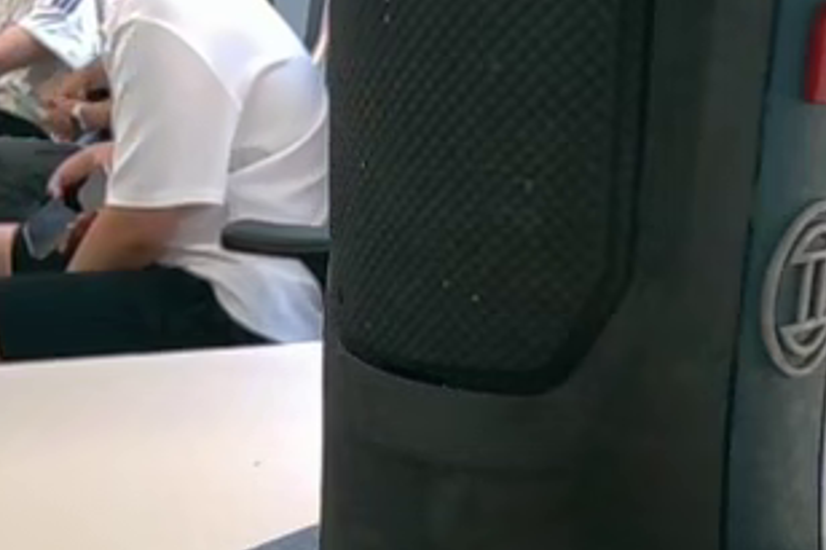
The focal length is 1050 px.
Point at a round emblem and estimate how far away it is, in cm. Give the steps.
Pixel: (808, 269)
Opposite edges: (794, 377), (811, 206)
Apparent size = sqrt((811 - 794)^2 + (377 - 206)^2) = 172 px
True size ≈ 1.0 cm
Distance from the camera = focal length * true size / apparent size = 1050 * 1.0 / 172 = 6.1 cm
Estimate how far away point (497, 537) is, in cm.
6.6
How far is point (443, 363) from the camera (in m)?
0.07
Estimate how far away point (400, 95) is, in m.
0.06
